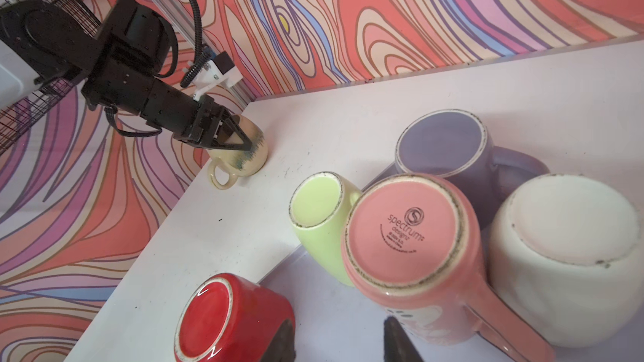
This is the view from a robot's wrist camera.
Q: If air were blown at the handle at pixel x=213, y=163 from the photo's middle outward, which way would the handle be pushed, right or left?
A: Left
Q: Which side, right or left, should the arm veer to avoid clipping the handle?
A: Right
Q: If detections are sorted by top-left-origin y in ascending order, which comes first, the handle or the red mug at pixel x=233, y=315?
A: The handle
